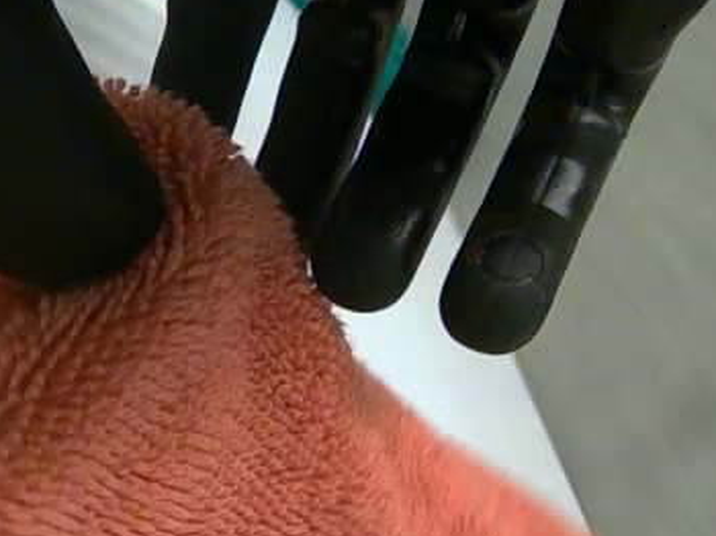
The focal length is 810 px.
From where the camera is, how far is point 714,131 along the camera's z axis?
639 millimetres

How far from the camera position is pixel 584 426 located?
2.100 ft

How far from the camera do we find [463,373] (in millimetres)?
566

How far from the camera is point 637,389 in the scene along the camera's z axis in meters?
0.627

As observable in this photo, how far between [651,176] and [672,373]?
5.95 inches

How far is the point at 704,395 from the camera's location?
0.603 m

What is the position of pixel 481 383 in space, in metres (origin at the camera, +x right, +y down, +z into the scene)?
(0.087, 0.083, 0.590)

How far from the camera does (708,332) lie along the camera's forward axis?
61.1cm

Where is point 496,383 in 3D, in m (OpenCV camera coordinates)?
(0.102, 0.087, 0.618)

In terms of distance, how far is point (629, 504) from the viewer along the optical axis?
0.611m

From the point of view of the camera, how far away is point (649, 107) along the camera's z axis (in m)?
0.667

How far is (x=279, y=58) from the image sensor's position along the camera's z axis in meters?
0.600

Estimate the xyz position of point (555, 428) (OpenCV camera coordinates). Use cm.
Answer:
(15.3, 12.7, 65.2)
